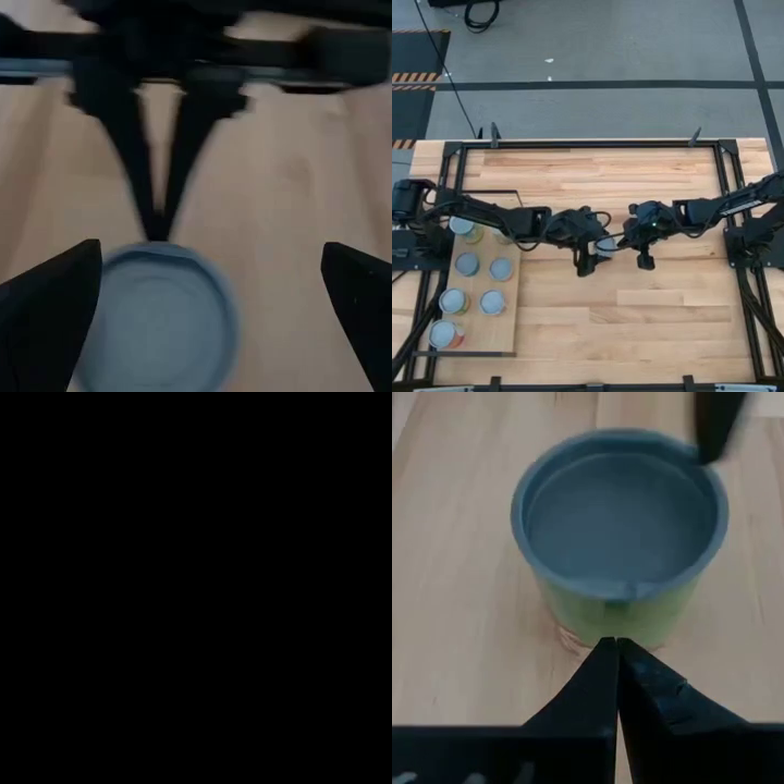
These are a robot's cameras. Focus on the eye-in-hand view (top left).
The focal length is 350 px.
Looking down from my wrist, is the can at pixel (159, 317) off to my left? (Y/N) Y
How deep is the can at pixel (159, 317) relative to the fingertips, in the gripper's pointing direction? 0.015 metres forward.
